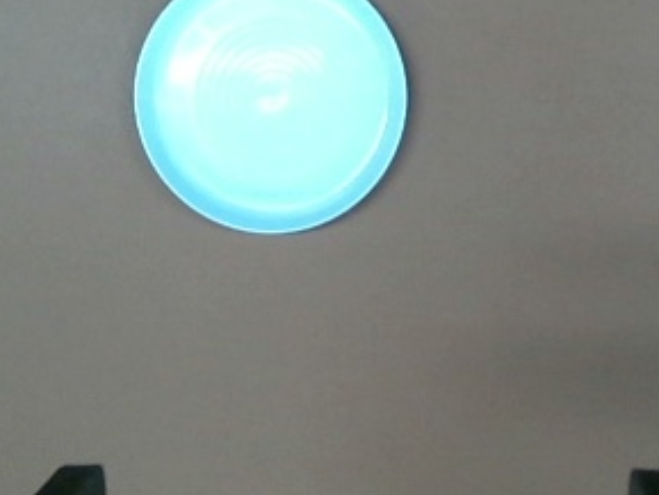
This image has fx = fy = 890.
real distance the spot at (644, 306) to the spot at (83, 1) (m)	0.45
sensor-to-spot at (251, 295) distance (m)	0.64
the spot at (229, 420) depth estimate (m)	0.65
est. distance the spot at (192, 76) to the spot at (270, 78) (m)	0.05
